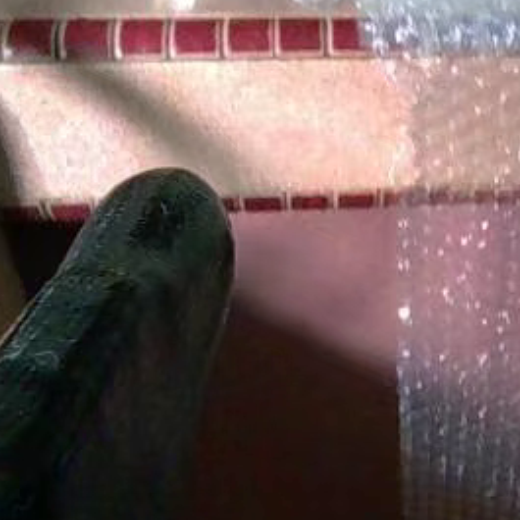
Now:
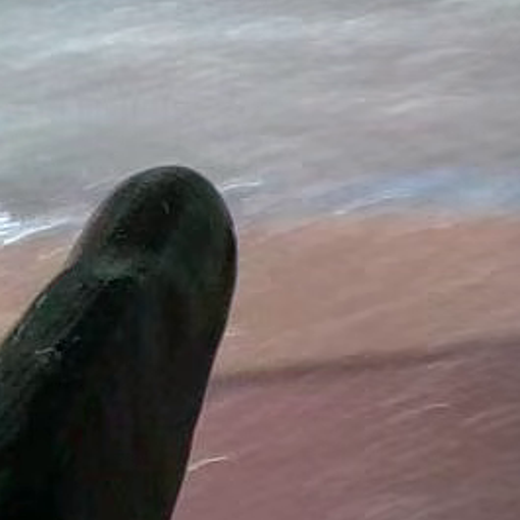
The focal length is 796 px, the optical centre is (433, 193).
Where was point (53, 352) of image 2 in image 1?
on the gripper
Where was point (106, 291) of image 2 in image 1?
on the gripper
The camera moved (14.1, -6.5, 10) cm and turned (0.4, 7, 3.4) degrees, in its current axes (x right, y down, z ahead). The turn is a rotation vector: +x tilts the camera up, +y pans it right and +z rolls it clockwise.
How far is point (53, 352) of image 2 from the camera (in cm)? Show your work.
In image 1: it moves with the camera, so can't triangulate
Depth ≈ 6.3 cm
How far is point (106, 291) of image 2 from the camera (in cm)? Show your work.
In image 1: it moves with the camera, so can't triangulate
Depth ≈ 7.0 cm
